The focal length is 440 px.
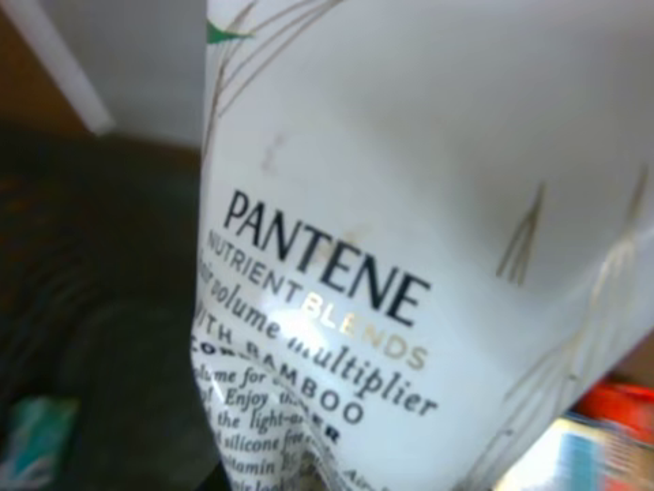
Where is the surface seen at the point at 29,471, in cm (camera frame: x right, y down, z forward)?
(-25.8, 19.6, 39.0)

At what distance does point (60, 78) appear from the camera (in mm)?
591

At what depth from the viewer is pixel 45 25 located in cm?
52.0

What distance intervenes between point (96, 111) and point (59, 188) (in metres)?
0.373

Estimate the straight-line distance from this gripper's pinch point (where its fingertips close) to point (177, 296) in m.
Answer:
0.404

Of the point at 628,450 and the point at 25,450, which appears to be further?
the point at 628,450

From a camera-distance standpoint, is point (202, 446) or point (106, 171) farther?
point (202, 446)

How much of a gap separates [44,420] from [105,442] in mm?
62

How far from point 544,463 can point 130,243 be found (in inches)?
17.69

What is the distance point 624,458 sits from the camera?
17.42 inches

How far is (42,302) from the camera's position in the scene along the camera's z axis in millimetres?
417

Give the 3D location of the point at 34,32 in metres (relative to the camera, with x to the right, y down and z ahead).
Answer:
(-0.345, -0.252, 0.530)

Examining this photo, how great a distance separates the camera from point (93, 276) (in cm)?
44.8

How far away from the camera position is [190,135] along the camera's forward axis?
0.640 metres

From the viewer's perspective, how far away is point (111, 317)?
0.491 meters

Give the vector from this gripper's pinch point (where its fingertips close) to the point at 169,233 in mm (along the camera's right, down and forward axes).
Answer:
(-123, -43, 249)

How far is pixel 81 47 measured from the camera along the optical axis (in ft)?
1.753

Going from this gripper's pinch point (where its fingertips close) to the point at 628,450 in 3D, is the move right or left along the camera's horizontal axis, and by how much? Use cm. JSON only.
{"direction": "right", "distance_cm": 31.2}

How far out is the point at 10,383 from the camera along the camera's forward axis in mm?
404

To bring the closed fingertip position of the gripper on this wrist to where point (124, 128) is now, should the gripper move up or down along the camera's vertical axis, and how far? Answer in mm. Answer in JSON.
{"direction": "up", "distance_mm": 205}

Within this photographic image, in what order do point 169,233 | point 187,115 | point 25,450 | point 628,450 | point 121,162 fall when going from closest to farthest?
point 121,162 → point 169,233 → point 25,450 → point 628,450 → point 187,115

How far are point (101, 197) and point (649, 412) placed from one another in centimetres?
59.3

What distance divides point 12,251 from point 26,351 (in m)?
0.107

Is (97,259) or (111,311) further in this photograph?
(111,311)

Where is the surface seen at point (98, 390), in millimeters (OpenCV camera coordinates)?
(-234, 149, 459)

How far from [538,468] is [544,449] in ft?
0.064

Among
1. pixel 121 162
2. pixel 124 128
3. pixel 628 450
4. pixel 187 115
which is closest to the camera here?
pixel 121 162
